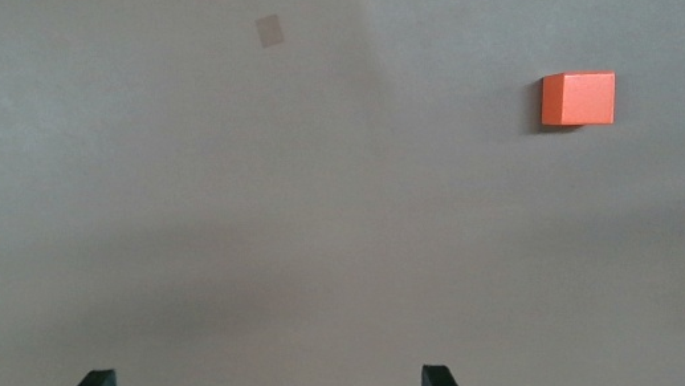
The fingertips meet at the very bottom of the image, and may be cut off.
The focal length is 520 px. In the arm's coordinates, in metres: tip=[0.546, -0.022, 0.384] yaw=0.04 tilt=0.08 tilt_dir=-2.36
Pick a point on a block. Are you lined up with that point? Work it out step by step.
Block: at (579, 97)
Where the gripper would land: (316, 189)
Offset right in the image ≈ 0.253 m
Offset up in the image ≈ 0.092 m
Image right, in the arm's axes = (cos(yaw), sin(yaw)) = (cos(0.04), sin(0.04)) = (0.999, 0.040)
Image up, in the arm's axes = (-sin(yaw), cos(yaw)) = (-0.040, 0.999)
Move = offset right × image right + offset up × image up = 0.253 × (0.999, 0.040) + 0.092 × (-0.040, 0.999) = (0.249, 0.102) m
Target = tip + move = (0.546, -0.022) + (0.249, 0.102) = (0.795, 0.080) m
Distance to move = √(0.249² + 0.102²) = 0.269 m
Lined up (within 0.02 m)? 0.269 ≥ 0.02, so no
